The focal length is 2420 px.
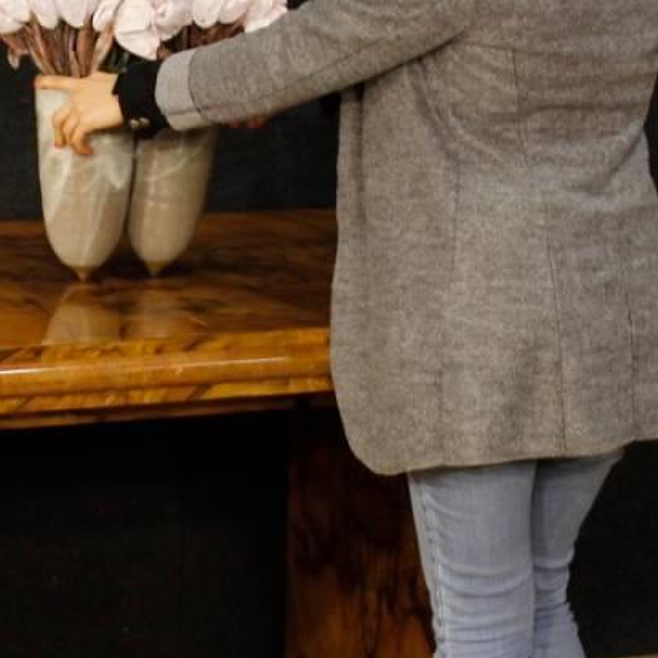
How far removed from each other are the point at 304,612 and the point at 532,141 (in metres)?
1.10

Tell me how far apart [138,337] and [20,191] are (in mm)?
815

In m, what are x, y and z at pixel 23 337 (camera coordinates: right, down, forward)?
(-0.33, 0.01, 2.60)

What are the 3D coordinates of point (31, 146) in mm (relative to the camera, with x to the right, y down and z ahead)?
(-417, -256, 3370)

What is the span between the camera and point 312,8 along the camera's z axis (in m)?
2.54

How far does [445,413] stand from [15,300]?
0.57 meters

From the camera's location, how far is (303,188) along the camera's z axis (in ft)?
11.7

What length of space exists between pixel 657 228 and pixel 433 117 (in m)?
0.31

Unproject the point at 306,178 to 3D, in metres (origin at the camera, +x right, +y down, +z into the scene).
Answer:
(-0.03, -0.22, 3.58)

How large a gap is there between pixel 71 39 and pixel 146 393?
50 centimetres

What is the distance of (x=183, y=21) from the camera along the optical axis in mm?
2814

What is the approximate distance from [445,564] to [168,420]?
91 centimetres

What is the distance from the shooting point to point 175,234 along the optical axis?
9.62 feet

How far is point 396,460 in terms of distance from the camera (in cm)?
260

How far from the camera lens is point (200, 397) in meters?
2.63

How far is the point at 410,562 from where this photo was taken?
10.1 ft

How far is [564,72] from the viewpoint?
2.49m

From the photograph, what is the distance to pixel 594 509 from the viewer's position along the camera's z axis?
3900mm
